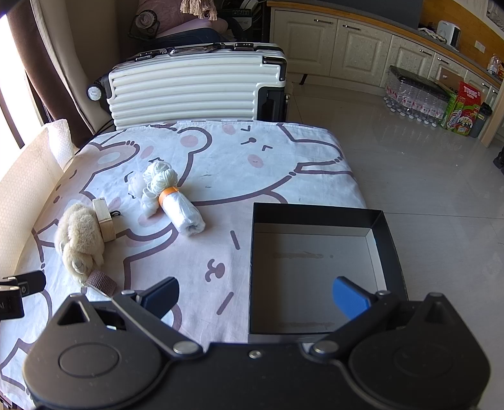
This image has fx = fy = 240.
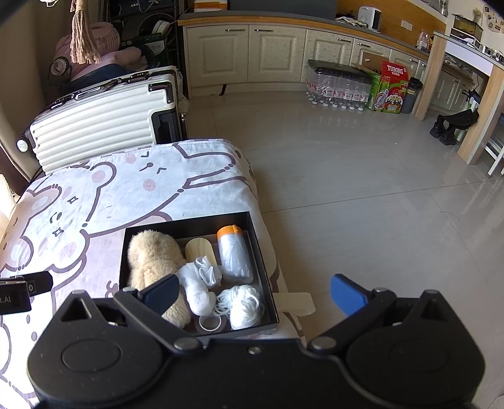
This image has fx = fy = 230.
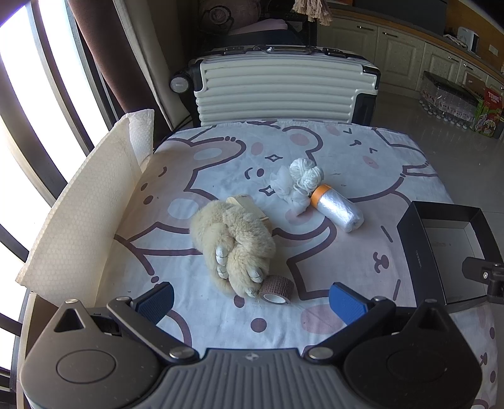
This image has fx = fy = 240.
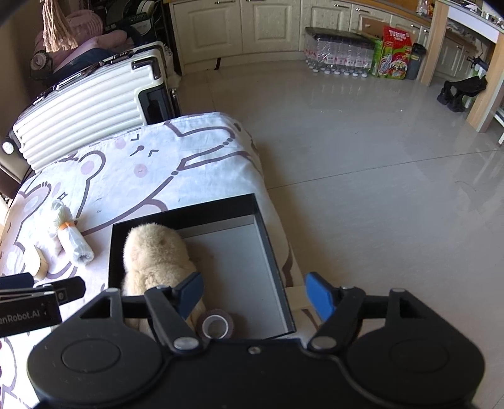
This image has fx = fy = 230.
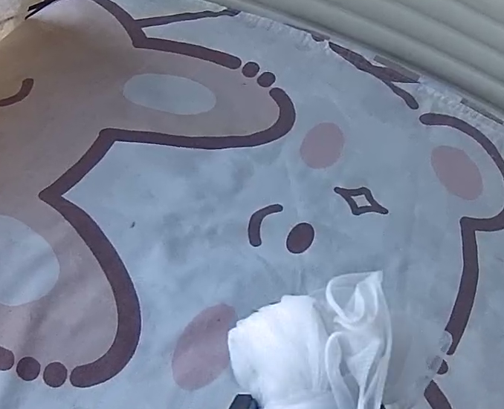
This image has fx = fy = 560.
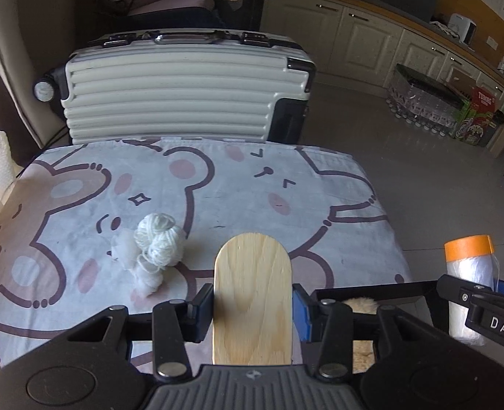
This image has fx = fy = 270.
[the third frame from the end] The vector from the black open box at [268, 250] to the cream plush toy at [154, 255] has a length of 13.2 centimeters.
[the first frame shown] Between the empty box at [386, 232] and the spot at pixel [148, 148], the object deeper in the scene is the spot at pixel [148, 148].
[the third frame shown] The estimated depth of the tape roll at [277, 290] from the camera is 28.0 centimeters.
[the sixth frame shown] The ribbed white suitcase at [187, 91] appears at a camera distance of 44.9 centimeters.
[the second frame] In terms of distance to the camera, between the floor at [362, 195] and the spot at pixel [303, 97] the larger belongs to the spot at pixel [303, 97].
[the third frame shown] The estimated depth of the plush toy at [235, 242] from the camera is 28.8 centimeters.
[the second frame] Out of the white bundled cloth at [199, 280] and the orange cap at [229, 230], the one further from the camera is the orange cap.
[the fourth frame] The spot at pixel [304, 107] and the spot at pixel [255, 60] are 61.3 centimeters apart.
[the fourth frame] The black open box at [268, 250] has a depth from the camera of 27.3 centimeters.
